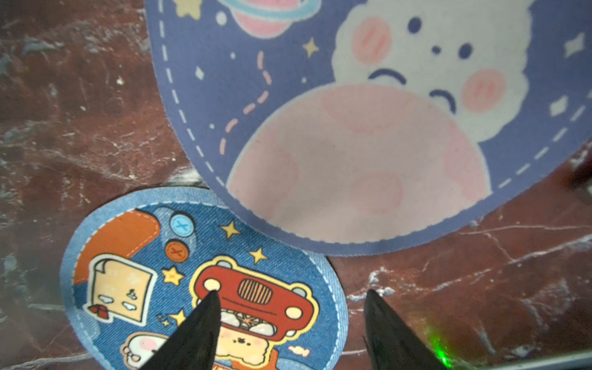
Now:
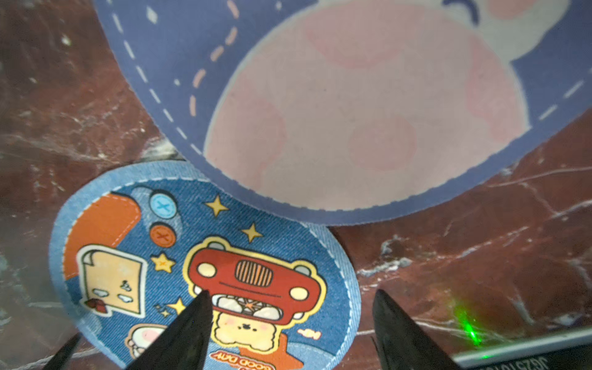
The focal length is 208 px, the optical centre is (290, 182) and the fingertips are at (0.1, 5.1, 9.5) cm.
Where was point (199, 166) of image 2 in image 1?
[220, 196]
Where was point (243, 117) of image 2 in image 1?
[264, 160]
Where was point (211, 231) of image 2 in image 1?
[221, 251]
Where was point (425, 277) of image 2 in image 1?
[405, 305]
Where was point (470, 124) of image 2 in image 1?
[446, 185]
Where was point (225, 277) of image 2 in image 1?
[228, 293]
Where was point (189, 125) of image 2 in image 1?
[217, 161]
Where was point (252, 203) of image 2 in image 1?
[262, 231]
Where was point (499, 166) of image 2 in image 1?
[469, 219]
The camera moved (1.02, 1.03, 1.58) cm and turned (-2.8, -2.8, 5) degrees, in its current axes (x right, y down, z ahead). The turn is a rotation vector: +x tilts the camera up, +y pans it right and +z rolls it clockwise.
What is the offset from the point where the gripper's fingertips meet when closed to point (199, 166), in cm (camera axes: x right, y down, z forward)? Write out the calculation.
In image 1: (220, 196)
Lens distortion: small
Without the rotation = (220, 196) rotated by (2.8, 2.8, -5) degrees = (232, 191)
Shift in x = 232 - 199 = 33 px
Pixels from centre = 232 - 290 = -58 px
Depth = (focal length * move right - pixels from centre * move ahead) / shift = (208 * 1.02 - (-58) * 1.58) / 33 = (212.16 - (-91.64)) / 33 = 303.8 / 33 = 9.2 cm
Right of the camera = (x - centre x) * depth / focal length = (199 - 290) * 9.2 / 208 = -4.0 cm
Down from the camera = (y - centre y) * depth / focal length = (166 - 182) * 9.2 / 208 = -0.7 cm
Offset = (right, down, depth) - fingertips = (-4.0, -0.7, 9.2) - (0.1, 5.1, 9.5) = (-4.1, -5.8, -0.3) cm
Between the fingers? no
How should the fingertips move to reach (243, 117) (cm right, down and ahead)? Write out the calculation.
In image 1: (264, 160)
Lens distortion: small
Without the rotation = (264, 160) rotated by (2.8, 2.8, -5) degrees = (272, 152)
Shift in y = 152 - 117 = 35 px
Pixels from centre = 152 - 182 = -30 px
Depth = (focal length * move down - pixels from centre * move ahead) / shift = (208 * 1.03 - (-30) * 1.58) / 35 = (214.24 - (-47.4)) / 35 = 261.64 / 35 = 7.5 cm
Right of the camera = (x - centre x) * depth / focal length = (243 - 290) * 7.5 / 208 = -1.7 cm
Down from the camera = (y - centre y) * depth / focal length = (117 - 182) * 7.5 / 208 = -2.3 cm
Offset = (right, down, depth) - fingertips = (-1.7, -2.3, 7.5) - (0.1, 5.1, 9.5) = (-1.8, -7.4, -2.0) cm
Between the fingers? no
